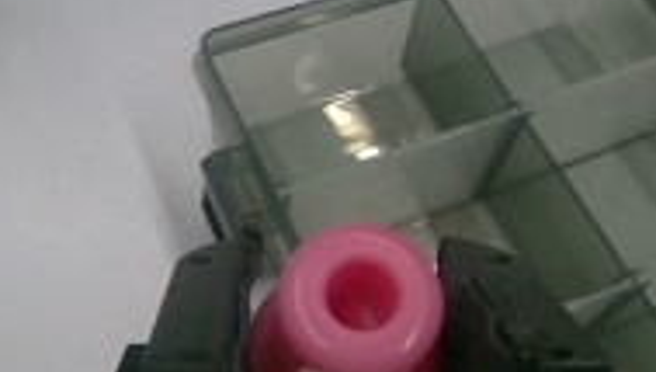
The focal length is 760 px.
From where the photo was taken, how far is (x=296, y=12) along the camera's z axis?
0.646 ft

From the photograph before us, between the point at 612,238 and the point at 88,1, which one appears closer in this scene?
the point at 612,238

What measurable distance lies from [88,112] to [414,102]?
0.099 metres

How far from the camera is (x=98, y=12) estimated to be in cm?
24.5

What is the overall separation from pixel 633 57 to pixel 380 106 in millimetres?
82

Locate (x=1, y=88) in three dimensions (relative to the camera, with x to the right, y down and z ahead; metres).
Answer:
(-0.100, -0.030, 0.227)

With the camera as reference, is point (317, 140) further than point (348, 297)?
Yes

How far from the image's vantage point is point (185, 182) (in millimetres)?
216

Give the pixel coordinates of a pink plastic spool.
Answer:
[345, 338]

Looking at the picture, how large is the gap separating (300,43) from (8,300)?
0.339 feet

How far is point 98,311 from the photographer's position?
19.4 cm

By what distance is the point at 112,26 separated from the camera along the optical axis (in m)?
0.243

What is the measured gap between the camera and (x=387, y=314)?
0.249 ft

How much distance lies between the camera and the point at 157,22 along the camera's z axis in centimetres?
24.5

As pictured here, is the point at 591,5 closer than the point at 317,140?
No

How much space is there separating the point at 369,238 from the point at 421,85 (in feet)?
0.525

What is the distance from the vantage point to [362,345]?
0.071 metres

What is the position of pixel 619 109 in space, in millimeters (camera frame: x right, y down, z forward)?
(78, -20, 211)
